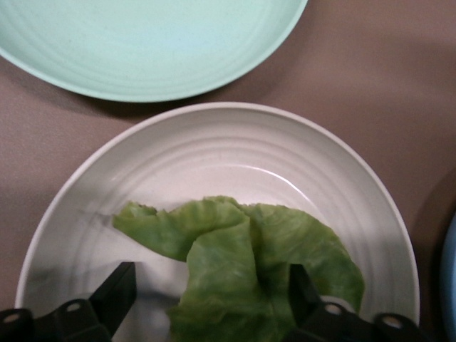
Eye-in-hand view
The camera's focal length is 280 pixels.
So in this frame, is the wrinkled green lettuce at <238, 249> off to the right or the left of the gripper? Answer: right
Could you check if the pale mint-green plate at <121, 50> is to the left or right of the wrinkled green lettuce at <238, 249> in this image? Answer: left
The pale mint-green plate at <121, 50> remains still. In the picture, must the wrinkled green lettuce at <238, 249> travel down or up to get to it? Answer: up
